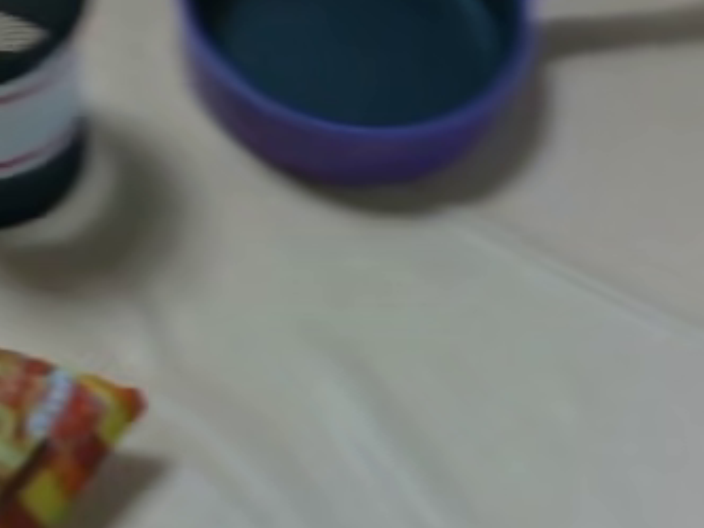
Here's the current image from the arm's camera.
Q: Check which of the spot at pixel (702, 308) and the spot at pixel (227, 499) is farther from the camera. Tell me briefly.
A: The spot at pixel (702, 308) sits farther back.
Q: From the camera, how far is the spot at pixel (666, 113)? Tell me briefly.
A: I'd say 22.2 inches.
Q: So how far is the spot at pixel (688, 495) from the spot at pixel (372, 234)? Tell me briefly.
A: ~5.9 inches
